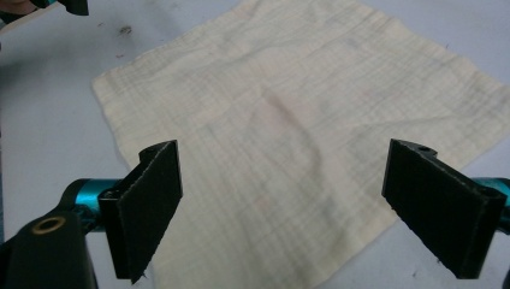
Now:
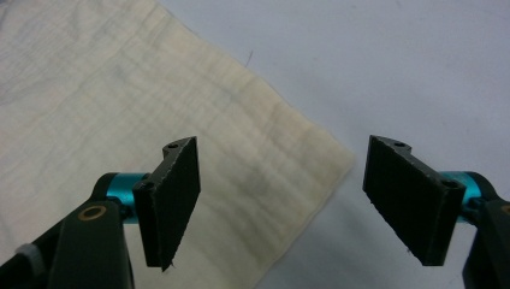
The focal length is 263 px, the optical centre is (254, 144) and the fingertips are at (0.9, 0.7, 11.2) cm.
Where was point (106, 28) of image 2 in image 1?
[336, 18]
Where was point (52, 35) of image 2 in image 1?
[293, 18]
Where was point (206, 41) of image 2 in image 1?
[415, 33]
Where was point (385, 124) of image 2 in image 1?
out of view
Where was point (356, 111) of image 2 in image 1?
out of view
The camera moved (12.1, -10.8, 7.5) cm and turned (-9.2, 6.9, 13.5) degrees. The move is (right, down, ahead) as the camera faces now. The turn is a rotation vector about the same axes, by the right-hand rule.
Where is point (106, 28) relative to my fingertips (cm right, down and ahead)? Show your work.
Same point in image 1: (336, 18)
Lens distortion: small
Corrected for the turn = (336, 18) rotated by (9.2, -6.9, -13.5) degrees = (270, -48)
Shift in x = 270 - 106 = 164 px
Pixels from centre = 270 - 254 = 16 px
Depth = (focal length * move right - pixels from centre * move ahead) / shift = (263 * 12.1 - 16 * 7.5) / 164 = (3182.3 - 120) / 164 = 3062.3 / 164 = 18.7 cm
Right of the camera: about -10.7 cm
Down from the camera: about -8.3 cm
Offset = (right, down, depth) - fingertips = (-10.7, -8.3, 18.7) - (0.9, 0.7, 11.2) = (-11.6, -9.0, 7.5) cm
Would closing now pinch that exact spot? no
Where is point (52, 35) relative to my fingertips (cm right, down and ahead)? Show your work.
Same point in image 1: (293, 18)
Lens distortion: small
Corrected for the turn = (293, 18) rotated by (9.2, -6.9, -13.5) degrees = (225, -40)
Shift in x = 225 - 52 = 173 px
Pixels from centre = 225 - 254 = -29 px
Depth = (focal length * move right - pixels from centre * move ahead) / shift = (263 * 12.1 - (-29) * 7.5) / 173 = (3182.3 - (-217.5)) / 173 = 3399.8 / 173 = 19.7 cm
Right of the camera: about -15.4 cm
Down from the camera: about -8.2 cm
Offset = (right, down, depth) - fingertips = (-15.4, -8.2, 19.7) - (0.9, 0.7, 11.2) = (-16.3, -8.9, 8.5) cm
Would closing now pinch that exact spot? no
